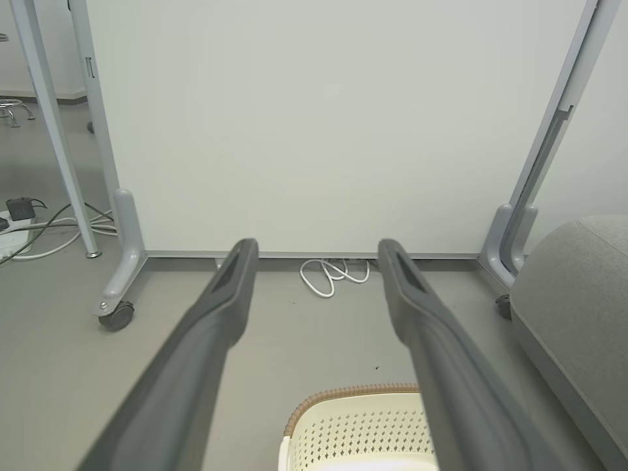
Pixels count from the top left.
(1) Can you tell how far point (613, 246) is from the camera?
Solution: 47.4 centimeters
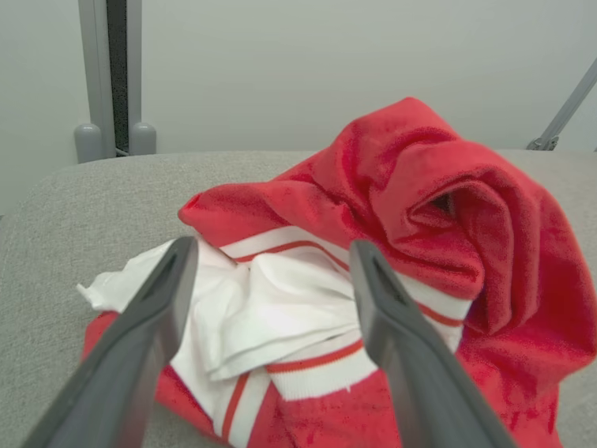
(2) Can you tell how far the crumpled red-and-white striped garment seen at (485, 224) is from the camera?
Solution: 13.0 centimeters
